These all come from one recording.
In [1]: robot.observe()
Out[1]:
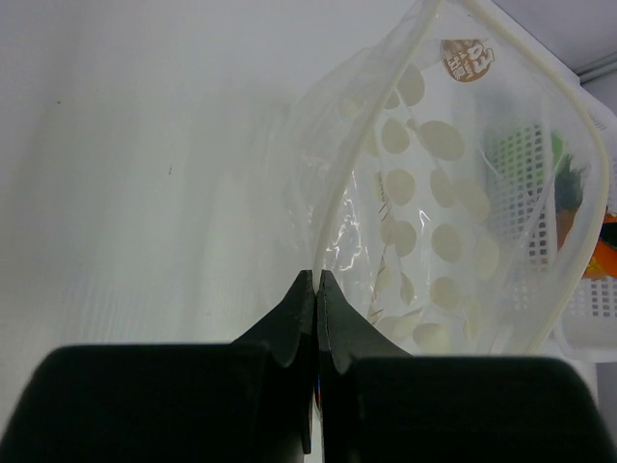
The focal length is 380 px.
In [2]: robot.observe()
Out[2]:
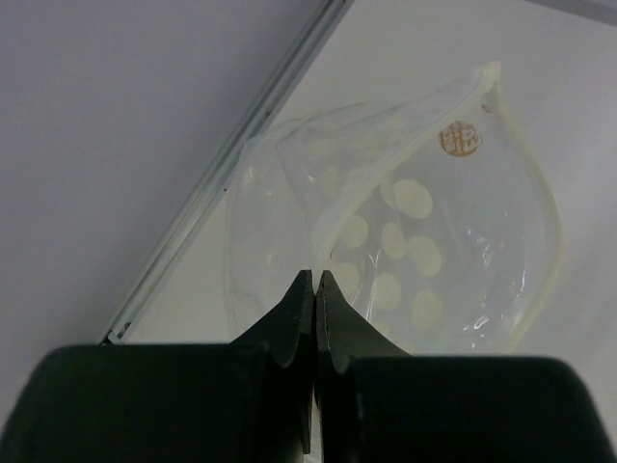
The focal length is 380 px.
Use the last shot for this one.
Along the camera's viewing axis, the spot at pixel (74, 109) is 35.5 cm out.
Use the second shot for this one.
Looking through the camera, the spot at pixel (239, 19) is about 45.6 cm away.
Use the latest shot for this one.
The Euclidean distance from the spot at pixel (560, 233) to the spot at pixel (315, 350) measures 36.5 cm.
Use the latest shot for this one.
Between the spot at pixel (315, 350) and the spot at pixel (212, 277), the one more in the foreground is the spot at pixel (315, 350).
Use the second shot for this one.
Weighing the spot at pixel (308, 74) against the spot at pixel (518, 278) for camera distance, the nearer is the spot at pixel (518, 278).
